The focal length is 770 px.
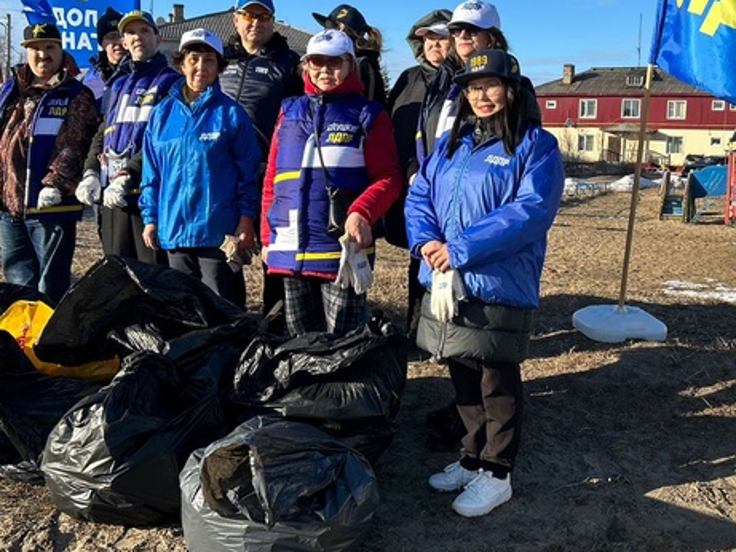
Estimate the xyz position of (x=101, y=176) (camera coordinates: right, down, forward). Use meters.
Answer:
(-1.45, -0.55, 4.32)

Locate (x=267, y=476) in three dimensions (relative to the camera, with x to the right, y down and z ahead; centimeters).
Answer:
(-30, 60, 239)

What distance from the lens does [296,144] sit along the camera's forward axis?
3336mm

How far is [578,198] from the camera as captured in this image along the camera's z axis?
20299mm

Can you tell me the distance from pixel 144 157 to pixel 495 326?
2102 mm

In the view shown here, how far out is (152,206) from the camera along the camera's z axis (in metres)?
3.89

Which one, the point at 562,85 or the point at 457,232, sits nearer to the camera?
the point at 457,232

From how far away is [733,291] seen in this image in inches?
271

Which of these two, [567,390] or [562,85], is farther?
[562,85]

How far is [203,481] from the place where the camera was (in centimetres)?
249

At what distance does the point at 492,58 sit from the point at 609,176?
99.3 feet

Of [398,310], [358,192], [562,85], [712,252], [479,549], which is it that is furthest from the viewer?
[562,85]

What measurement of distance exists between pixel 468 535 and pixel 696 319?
11.8 feet

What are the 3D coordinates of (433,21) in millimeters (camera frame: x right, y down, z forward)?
(342, -1330, 3937)

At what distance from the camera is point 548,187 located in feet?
8.73

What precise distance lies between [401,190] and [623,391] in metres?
1.71

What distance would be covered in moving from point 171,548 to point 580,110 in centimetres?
5236

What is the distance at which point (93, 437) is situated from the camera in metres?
2.59

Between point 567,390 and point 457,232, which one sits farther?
point 567,390

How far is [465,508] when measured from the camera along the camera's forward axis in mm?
2822

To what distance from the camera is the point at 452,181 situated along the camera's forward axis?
283 cm

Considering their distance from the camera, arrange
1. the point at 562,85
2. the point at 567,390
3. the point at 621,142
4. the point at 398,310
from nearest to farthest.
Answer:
the point at 567,390 < the point at 398,310 < the point at 621,142 < the point at 562,85

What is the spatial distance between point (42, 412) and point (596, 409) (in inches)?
98.0
